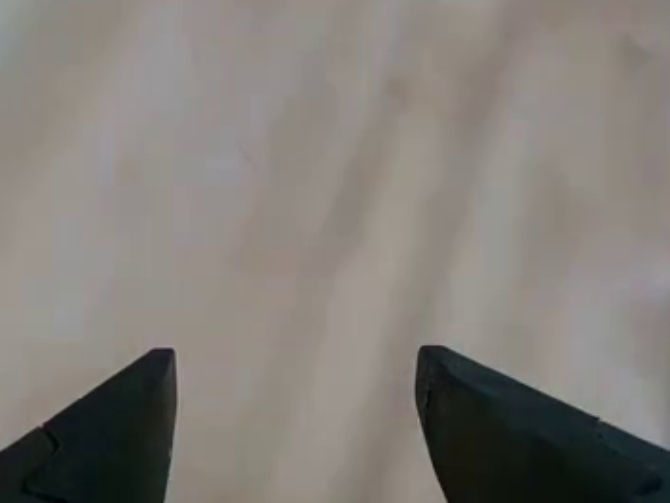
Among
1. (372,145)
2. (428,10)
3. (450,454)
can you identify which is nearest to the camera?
(450,454)

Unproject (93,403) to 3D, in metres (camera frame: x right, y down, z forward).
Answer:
(-0.032, 0.020, 0.078)

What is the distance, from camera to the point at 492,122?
1.220 ft

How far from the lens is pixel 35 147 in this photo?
26.3 centimetres

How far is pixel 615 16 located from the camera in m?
0.441

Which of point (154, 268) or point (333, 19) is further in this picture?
point (333, 19)

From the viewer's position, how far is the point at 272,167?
1.010ft

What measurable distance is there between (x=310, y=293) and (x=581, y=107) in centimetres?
22.2

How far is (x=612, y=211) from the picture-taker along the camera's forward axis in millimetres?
385

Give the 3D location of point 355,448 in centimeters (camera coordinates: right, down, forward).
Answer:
(0.8, 8.9, 28.1)

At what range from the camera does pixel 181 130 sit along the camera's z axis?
0.967 ft

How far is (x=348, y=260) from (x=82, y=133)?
0.141m

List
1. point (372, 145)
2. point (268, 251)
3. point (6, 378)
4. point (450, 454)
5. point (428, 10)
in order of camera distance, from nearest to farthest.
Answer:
point (450, 454), point (6, 378), point (268, 251), point (372, 145), point (428, 10)

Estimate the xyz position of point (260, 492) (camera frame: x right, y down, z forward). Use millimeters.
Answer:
(-32, 103, 258)

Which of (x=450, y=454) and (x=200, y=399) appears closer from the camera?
(x=450, y=454)

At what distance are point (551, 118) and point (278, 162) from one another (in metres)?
0.178

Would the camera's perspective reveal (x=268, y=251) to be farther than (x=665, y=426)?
No

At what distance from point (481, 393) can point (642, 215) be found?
34.7 centimetres

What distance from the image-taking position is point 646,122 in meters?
0.420

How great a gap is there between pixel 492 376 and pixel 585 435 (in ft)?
0.064

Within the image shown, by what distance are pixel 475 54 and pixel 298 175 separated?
0.147 m

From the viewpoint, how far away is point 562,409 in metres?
0.082

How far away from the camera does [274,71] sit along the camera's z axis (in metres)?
0.325
